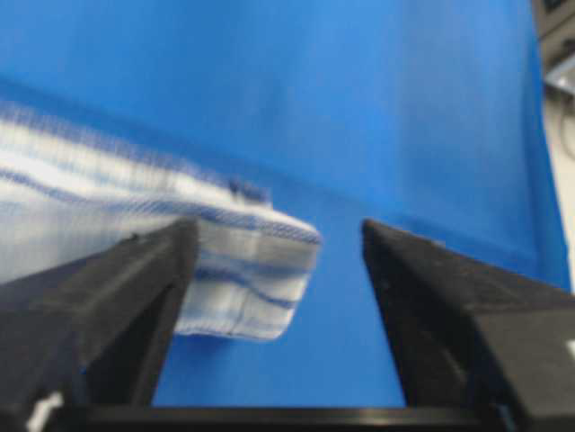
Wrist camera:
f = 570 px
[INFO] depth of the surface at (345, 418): 8.6 centimetres.
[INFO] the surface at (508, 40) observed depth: 38.3 centimetres.
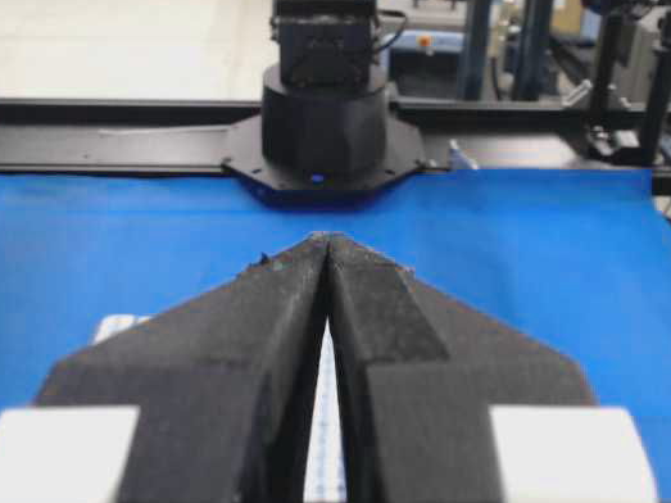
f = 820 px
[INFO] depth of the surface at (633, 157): 83.0 centimetres.
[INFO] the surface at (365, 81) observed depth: 71.5 centimetres.
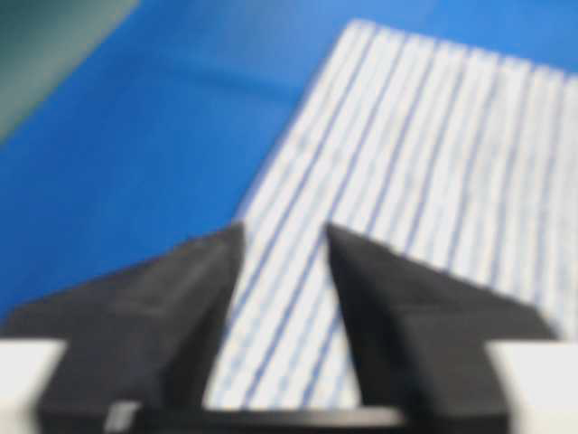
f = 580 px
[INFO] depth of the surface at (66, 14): 50.4 centimetres.
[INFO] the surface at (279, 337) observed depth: 32.3 centimetres.
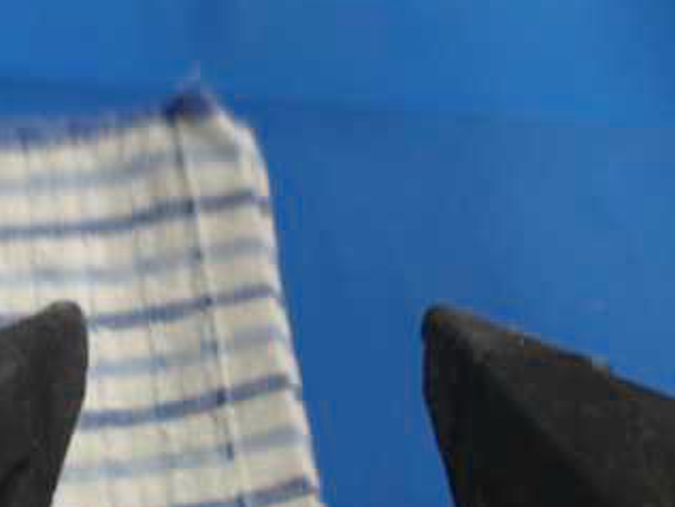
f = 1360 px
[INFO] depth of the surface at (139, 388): 32.7 centimetres.
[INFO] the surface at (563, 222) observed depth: 39.5 centimetres.
